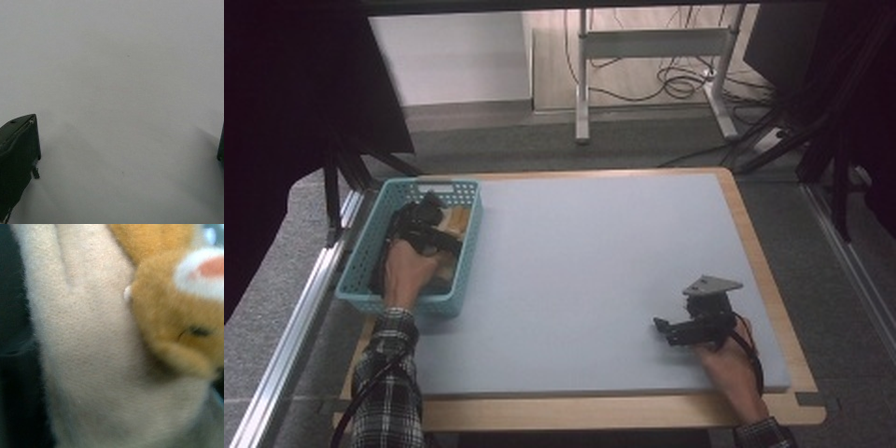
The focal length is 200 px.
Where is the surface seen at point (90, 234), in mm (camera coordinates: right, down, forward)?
(-7, -34, 67)

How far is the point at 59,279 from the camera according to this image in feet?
0.22

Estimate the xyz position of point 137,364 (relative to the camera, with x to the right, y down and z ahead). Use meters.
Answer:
(0.008, 0.009, 0.062)

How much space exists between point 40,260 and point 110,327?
0.106 ft

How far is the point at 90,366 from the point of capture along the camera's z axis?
0.06m

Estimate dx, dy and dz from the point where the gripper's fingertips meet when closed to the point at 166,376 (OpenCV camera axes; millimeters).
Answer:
(7, 6, -50)

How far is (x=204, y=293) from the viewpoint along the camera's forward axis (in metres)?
0.05

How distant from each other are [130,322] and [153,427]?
0.03m

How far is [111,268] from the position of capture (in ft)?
0.21

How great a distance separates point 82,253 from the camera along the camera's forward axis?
0.219 ft

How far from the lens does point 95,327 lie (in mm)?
62

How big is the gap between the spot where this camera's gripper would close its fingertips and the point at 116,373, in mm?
51

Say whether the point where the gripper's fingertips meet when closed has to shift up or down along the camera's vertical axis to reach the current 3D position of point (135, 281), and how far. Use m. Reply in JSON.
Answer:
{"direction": "up", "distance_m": 0.022}

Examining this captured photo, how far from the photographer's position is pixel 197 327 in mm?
51

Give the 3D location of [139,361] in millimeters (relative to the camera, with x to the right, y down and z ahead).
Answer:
(8, 8, 62)

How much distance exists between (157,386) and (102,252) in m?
0.05

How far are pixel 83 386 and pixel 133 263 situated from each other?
0.136 ft

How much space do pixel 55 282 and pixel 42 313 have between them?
11mm

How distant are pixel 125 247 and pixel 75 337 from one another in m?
0.03

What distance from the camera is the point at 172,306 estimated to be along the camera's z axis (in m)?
0.05

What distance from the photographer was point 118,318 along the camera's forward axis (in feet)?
0.20
